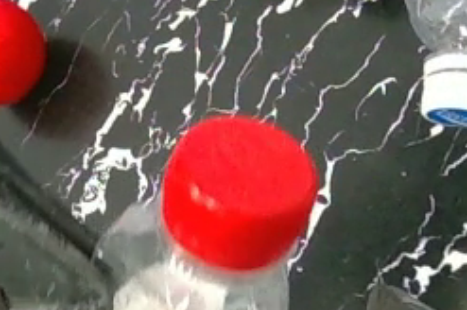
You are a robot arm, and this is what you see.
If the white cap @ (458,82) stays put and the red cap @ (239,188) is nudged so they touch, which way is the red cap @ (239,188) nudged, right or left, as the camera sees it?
right
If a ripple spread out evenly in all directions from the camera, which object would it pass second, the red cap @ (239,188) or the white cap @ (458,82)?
the white cap
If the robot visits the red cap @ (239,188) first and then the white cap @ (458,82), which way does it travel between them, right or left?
right
